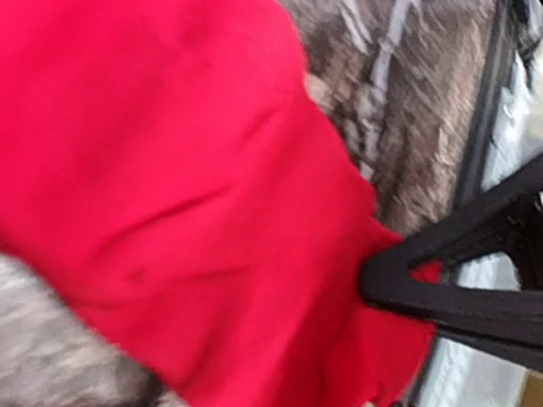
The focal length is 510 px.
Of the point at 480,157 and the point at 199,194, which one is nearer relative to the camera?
the point at 199,194

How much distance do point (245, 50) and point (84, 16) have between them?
0.104 feet

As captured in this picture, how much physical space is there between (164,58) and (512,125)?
332mm

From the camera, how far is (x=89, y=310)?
81 millimetres

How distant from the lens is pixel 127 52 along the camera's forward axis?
7.5 cm

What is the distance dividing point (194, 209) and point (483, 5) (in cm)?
27.4

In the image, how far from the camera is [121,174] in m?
0.076

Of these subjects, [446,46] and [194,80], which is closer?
[194,80]

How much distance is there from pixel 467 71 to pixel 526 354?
0.547 feet

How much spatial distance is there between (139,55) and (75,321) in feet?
0.155

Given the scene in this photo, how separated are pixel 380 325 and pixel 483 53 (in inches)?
8.36

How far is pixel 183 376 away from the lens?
10.1 centimetres

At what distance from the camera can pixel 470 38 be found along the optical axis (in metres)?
0.258

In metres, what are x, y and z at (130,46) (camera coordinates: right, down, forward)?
(-0.022, -0.025, 0.075)

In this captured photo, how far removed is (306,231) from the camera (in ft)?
0.421

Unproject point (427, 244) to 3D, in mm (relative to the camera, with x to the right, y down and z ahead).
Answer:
(48, 13, 152)

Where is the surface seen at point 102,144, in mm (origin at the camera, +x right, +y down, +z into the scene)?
(-26, -9, 74)

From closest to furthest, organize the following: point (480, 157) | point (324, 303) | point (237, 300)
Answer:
point (237, 300), point (324, 303), point (480, 157)

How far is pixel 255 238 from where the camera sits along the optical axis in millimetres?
112

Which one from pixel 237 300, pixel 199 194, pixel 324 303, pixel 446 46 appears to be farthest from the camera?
pixel 446 46

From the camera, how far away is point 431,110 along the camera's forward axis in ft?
0.694

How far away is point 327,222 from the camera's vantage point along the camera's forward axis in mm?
136

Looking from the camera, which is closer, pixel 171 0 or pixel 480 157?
pixel 171 0
